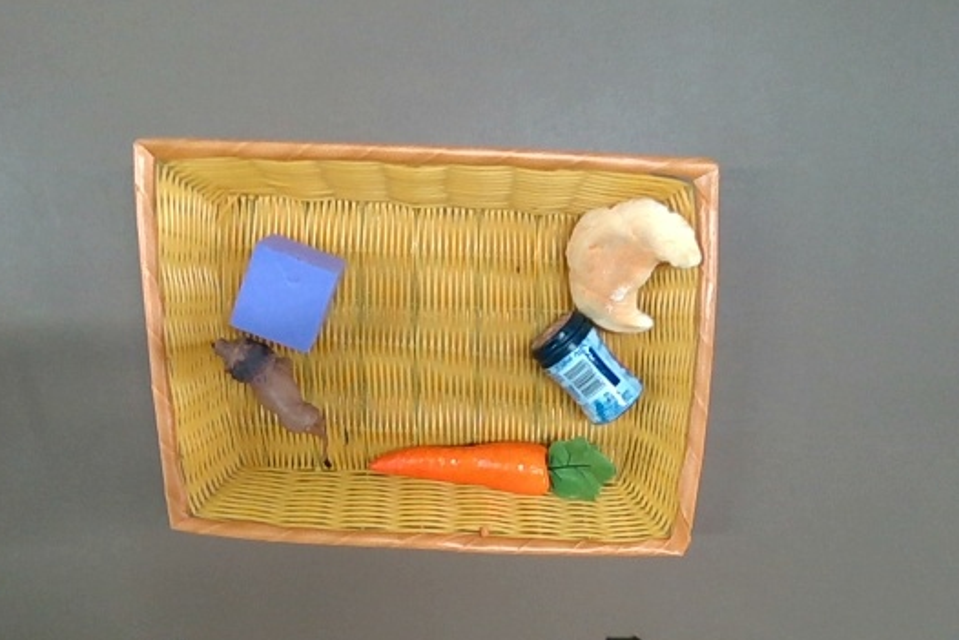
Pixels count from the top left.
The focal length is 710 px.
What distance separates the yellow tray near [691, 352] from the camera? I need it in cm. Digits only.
50.3
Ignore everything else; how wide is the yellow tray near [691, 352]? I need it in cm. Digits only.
39.4
